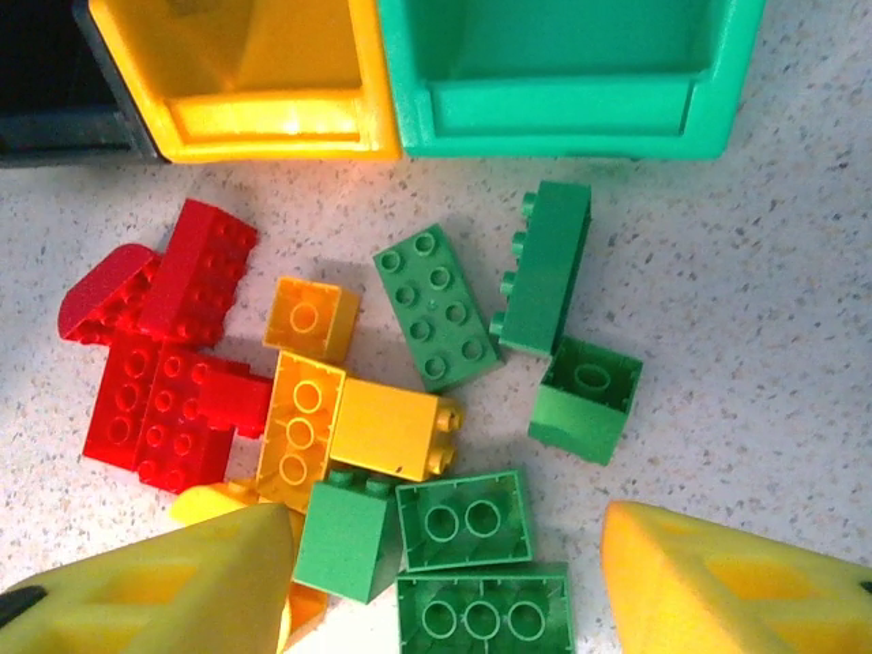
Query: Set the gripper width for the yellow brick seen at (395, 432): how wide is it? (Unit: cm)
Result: About 3.2 cm
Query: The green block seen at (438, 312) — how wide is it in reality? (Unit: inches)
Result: About 1.2 in
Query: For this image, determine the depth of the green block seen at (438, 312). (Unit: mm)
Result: About 215 mm
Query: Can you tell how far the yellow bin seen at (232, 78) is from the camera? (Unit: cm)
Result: About 27.5 cm
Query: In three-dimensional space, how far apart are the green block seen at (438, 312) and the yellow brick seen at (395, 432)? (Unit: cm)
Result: About 5.0 cm
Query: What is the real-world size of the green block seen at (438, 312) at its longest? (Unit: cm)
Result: About 6.4 cm
